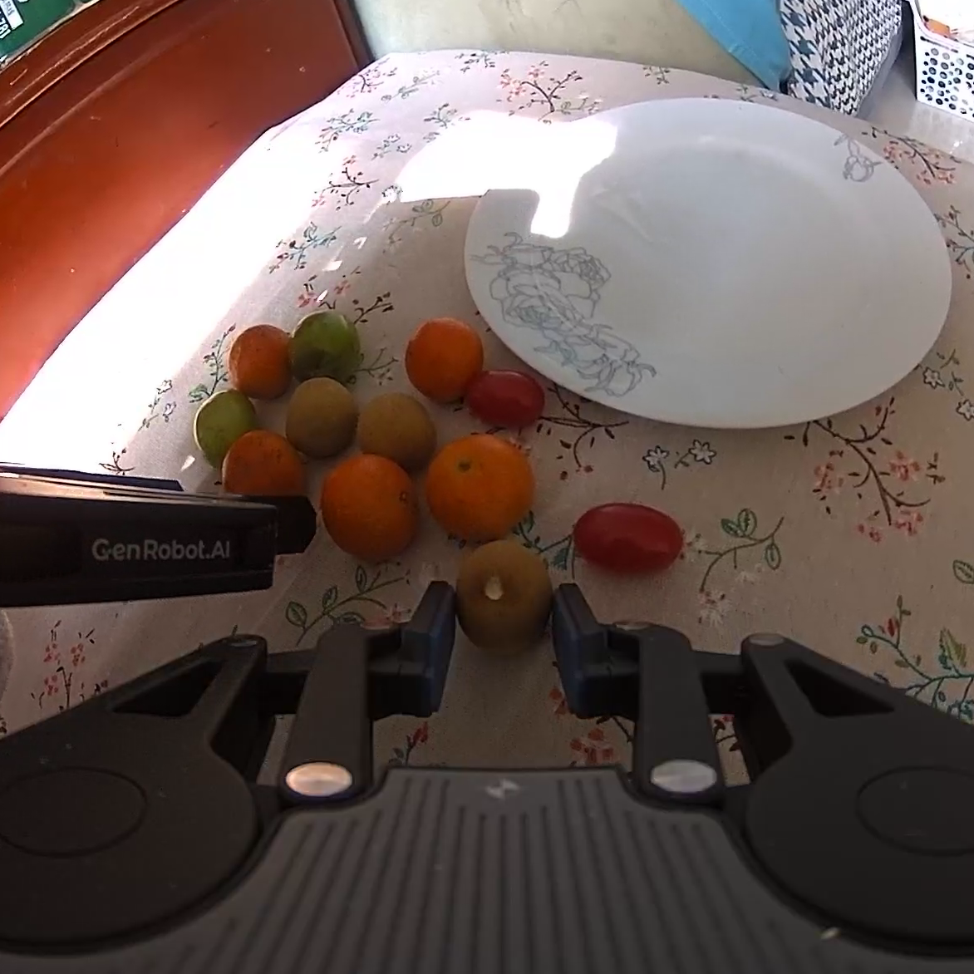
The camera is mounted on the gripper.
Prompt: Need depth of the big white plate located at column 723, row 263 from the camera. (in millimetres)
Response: About 230 mm.

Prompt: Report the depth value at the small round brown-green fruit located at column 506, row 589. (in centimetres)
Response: About 14.0 cm.

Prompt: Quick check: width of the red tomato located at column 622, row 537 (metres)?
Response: About 0.020 m.

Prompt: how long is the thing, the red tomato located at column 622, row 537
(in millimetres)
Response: About 31 mm.

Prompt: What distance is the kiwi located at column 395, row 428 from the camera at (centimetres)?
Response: About 20.3 cm.

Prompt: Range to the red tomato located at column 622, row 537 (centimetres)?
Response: About 16.9 cm.

